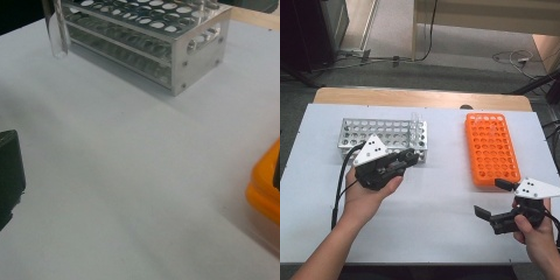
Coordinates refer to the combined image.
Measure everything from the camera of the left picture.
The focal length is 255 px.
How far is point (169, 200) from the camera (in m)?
0.219
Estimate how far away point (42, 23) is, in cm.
52.6
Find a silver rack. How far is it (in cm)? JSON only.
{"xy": [158, 35], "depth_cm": 27.6}
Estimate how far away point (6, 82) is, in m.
0.382
